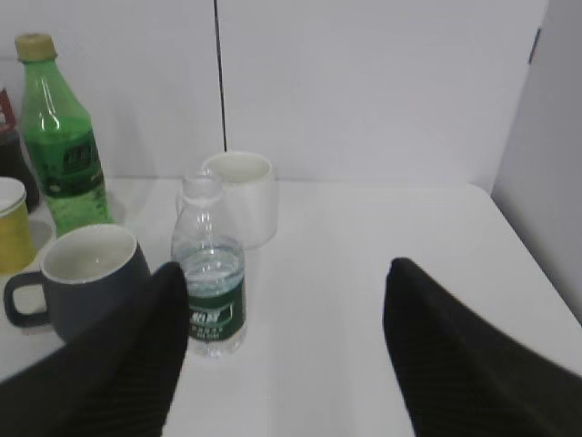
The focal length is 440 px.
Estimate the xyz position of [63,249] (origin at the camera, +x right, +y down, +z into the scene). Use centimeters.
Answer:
(-19.7, 4.1, 38.6)

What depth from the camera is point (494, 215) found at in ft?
1.891

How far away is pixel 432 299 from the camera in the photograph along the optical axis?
0.095 metres

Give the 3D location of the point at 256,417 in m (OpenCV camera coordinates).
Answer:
(-0.027, 0.164, 0.342)

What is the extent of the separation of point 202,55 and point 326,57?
0.505 feet

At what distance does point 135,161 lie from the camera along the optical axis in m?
0.643

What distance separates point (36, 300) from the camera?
430mm

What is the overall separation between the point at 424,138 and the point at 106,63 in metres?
0.424

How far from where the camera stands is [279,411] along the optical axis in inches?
13.62

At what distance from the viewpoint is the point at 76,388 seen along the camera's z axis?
0.223 ft

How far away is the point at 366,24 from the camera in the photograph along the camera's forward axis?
531 millimetres

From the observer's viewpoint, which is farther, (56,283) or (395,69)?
(395,69)

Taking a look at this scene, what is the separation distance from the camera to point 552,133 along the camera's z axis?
514mm

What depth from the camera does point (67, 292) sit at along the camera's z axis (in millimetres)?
347

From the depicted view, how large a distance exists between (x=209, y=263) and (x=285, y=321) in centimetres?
11.9

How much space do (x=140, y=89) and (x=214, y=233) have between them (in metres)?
0.327

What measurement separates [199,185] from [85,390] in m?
0.264

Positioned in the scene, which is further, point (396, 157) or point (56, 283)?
point (396, 157)

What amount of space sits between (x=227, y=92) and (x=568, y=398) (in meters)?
0.558

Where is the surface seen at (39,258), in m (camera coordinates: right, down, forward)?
(-0.272, 0.060, 0.484)
